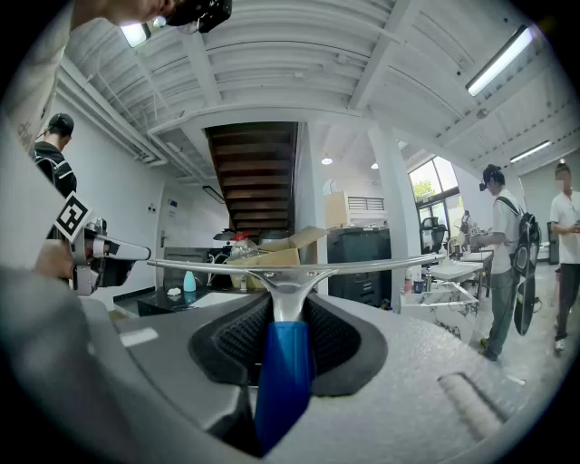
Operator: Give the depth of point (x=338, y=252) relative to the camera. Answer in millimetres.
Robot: 1324 millimetres
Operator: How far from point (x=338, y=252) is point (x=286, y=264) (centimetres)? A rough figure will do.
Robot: 63 centimetres
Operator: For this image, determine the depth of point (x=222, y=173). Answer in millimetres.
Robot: 2015 millimetres
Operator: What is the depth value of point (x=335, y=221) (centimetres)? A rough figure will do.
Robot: 247 centimetres
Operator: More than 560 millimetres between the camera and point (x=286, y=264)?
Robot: Yes
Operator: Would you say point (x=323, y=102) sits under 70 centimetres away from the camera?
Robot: No
